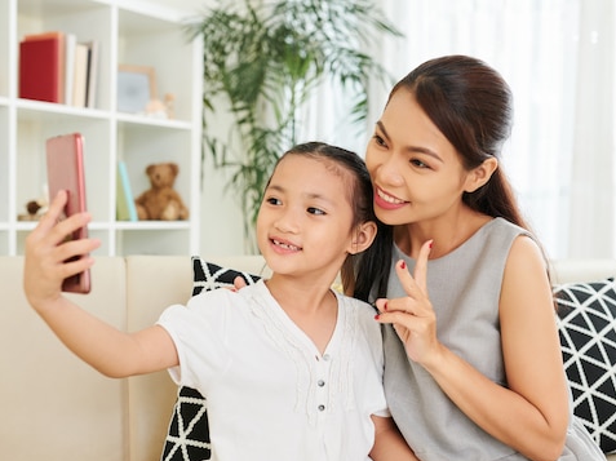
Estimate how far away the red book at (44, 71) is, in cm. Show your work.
Opposite edges: (45, 32), (43, 101)
Actual size: about 25.5 cm
Size in pixels = sqrt((45 - 43)^2 + (101 - 32)^2) = 69 px
Focal length: about 840 px
Distance = focal length * actual size / size in pixels = 840 * 25.5 / 69 = 310.4 cm
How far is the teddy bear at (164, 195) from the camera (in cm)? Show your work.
Opposite edges: (161, 162), (161, 220)
Actual size: about 24.4 cm
Size in pixels = 220 - 162 = 58 px
Distance = focal length * actual size / size in pixels = 840 * 24.4 / 58 = 353.4 cm
